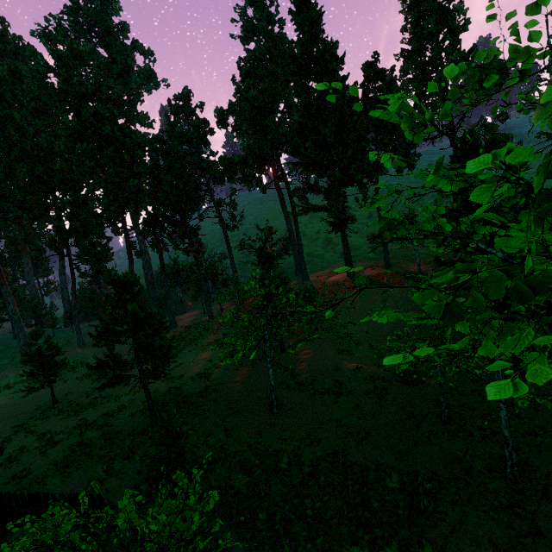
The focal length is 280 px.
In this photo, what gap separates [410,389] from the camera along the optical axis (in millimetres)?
16031

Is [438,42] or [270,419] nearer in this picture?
[270,419]

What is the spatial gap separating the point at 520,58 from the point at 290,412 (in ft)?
54.2

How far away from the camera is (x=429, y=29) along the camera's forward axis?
28.1m

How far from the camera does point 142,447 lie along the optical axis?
45.8 feet

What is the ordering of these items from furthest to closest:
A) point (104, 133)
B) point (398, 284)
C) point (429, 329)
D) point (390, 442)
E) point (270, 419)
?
1. point (104, 133)
2. point (398, 284)
3. point (429, 329)
4. point (270, 419)
5. point (390, 442)

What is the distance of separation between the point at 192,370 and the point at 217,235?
56712 millimetres

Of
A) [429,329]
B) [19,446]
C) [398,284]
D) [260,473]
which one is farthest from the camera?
[398,284]

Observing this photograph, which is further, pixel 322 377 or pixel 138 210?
pixel 138 210

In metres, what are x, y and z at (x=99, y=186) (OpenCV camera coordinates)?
(-19.25, -9.74, 30.12)

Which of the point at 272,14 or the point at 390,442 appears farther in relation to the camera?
the point at 272,14

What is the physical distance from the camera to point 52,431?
685 inches

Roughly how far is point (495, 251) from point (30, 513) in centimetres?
1892

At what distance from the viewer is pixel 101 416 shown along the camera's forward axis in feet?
59.0

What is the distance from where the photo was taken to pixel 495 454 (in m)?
10.8

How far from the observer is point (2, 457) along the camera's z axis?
622 inches

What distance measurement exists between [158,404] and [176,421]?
3.33 meters

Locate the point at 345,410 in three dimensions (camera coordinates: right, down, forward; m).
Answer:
(3.87, 7.52, 15.38)

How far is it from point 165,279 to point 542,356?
39077 millimetres

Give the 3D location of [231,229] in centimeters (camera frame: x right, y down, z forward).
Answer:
(-598, -622, 3719)

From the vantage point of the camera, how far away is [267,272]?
872 inches

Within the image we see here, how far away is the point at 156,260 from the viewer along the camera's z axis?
79.6m

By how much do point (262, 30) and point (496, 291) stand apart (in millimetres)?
52639
